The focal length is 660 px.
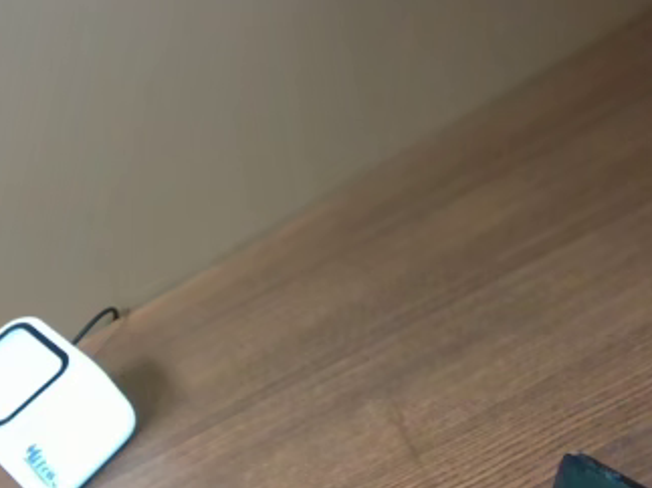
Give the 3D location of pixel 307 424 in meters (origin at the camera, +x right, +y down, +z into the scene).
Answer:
(-0.012, 0.105, 0.384)

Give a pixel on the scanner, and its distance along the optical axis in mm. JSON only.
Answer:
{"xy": [41, 412], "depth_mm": 414}

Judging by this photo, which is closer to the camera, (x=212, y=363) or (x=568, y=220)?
(x=568, y=220)

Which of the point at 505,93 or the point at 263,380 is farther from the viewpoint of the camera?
the point at 505,93

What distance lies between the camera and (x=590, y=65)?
614 mm

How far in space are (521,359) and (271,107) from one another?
0.337 meters

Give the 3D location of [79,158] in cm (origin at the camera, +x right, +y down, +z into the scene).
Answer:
(-22.1, -7.7, 56.4)

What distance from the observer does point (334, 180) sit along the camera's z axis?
0.640 meters

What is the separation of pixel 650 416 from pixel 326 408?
0.166 m

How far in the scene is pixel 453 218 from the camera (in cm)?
50.3

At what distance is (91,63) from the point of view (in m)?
0.536

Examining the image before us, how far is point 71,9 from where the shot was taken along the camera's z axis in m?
0.515

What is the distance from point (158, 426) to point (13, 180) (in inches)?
10.55

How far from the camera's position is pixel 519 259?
0.428 meters

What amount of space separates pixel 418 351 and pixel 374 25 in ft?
1.069

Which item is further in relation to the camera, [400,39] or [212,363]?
[400,39]

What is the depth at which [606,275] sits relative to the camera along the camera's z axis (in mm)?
382

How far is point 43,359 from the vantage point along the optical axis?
44.8 cm
